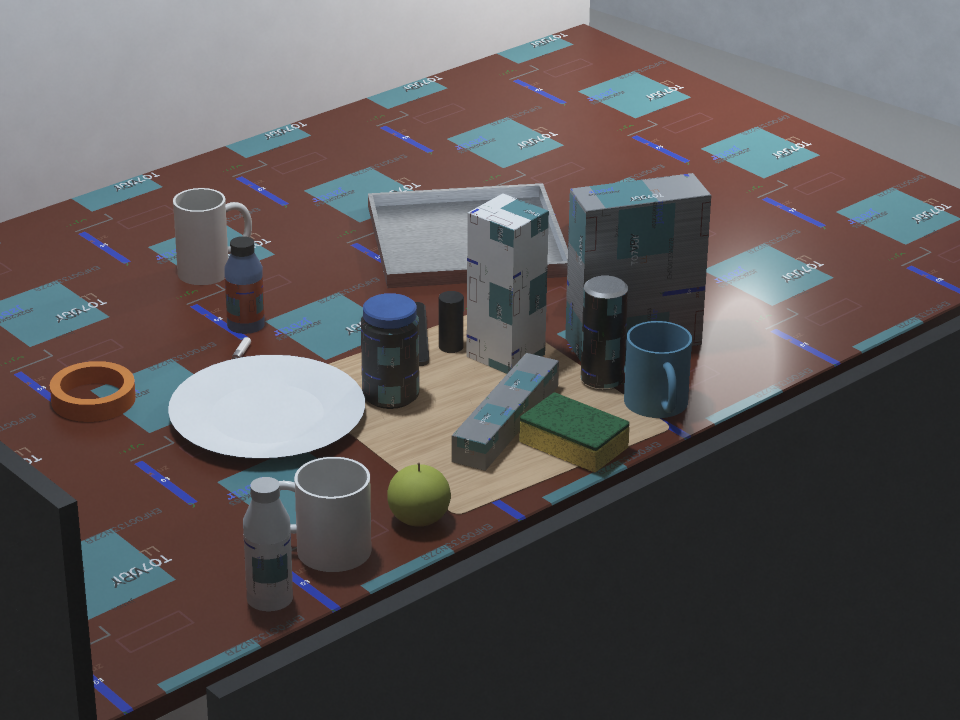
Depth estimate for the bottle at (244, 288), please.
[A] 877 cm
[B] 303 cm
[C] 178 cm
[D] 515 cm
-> [B]
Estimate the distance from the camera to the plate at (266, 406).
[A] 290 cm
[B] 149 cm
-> [A]
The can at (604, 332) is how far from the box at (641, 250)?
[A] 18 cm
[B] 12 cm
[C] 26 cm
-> [B]
